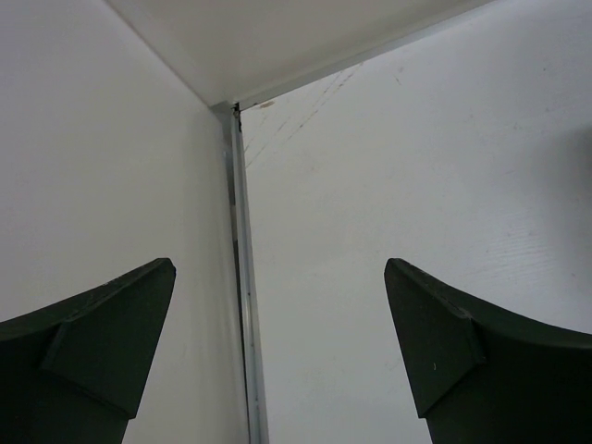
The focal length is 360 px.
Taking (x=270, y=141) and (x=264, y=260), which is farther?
(x=270, y=141)

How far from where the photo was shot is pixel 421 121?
55.5 cm

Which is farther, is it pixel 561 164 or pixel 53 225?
pixel 561 164

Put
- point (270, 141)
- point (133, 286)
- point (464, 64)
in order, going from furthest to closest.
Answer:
1. point (270, 141)
2. point (464, 64)
3. point (133, 286)

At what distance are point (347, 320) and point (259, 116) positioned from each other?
0.41 metres

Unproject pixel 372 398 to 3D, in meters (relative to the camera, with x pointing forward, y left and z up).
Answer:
(0.467, -0.096, -0.222)

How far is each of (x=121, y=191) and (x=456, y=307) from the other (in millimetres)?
462

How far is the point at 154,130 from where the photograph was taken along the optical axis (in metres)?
0.56

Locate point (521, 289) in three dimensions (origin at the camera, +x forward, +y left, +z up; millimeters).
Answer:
(437, -272, -77)

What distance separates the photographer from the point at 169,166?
0.58 meters

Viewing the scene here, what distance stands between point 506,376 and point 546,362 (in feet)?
0.04

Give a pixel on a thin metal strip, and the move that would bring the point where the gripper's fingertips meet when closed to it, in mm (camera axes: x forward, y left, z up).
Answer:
[245,304], offset (451, 82, -113)

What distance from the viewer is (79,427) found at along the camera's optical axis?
0.08 m

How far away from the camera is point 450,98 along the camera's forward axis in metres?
0.55

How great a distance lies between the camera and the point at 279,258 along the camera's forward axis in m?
0.58

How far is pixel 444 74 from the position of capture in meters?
0.56

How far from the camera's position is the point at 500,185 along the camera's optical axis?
48.2cm
